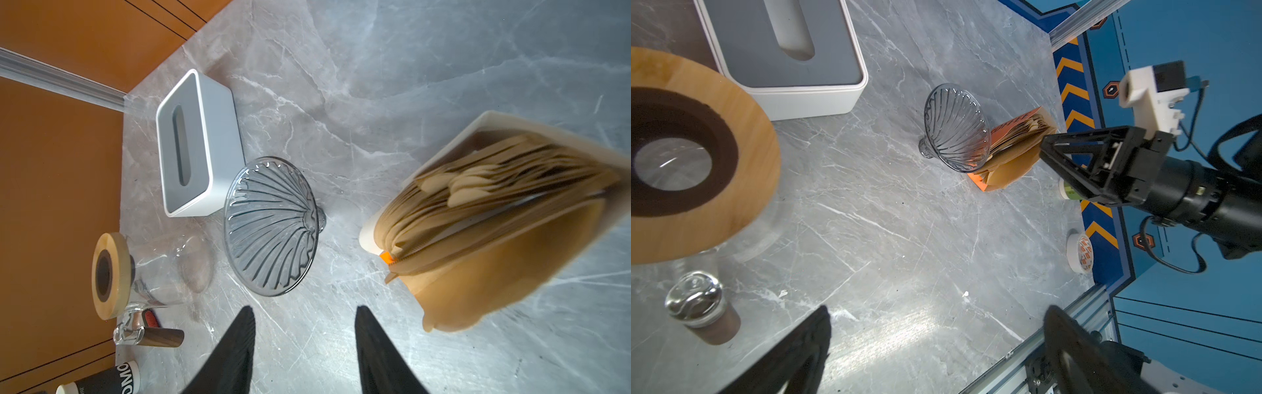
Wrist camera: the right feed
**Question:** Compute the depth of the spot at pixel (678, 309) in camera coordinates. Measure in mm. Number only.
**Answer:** 114

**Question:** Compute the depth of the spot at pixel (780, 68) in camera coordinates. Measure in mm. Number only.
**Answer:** 199

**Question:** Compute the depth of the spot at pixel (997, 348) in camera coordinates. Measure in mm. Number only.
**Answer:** 381

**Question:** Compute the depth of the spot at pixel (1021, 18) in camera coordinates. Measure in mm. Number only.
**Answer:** 589

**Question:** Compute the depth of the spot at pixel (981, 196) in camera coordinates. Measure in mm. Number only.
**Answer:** 408

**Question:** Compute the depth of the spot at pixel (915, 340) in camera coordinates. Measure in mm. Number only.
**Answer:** 299

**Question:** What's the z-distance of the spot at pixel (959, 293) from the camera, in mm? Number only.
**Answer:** 350

